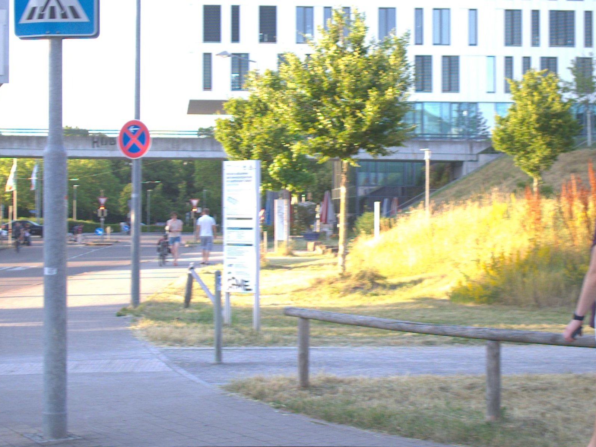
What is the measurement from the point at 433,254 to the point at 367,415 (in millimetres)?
17230

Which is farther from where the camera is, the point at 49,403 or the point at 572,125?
the point at 572,125

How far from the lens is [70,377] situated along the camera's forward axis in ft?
40.7

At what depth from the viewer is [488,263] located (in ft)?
68.4

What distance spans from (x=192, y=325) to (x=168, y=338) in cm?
217

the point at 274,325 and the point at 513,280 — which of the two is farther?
the point at 513,280

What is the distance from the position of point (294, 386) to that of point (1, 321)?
9.13m

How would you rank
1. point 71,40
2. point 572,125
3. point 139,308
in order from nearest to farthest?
1. point 71,40
2. point 139,308
3. point 572,125

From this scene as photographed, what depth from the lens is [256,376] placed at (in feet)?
40.6

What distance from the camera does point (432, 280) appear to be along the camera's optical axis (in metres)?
24.7

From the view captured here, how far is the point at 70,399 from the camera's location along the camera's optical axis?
10.9 metres

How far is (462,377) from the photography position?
1233 centimetres

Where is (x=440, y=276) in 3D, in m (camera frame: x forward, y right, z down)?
(25.96, 2.89, 1.07)

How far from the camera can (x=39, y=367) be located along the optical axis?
1315cm

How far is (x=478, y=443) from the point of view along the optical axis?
831 cm

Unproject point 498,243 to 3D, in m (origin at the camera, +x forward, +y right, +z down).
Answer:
(25.92, 4.06, 0.41)

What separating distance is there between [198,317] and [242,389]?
825cm

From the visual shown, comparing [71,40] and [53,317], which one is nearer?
[71,40]

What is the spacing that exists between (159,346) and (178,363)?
1.45 metres

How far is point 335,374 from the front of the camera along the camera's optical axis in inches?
490

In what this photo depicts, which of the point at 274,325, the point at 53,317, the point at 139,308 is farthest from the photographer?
the point at 139,308

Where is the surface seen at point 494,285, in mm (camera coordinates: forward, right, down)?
(21312, 3271, 1020)

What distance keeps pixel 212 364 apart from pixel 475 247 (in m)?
13.5
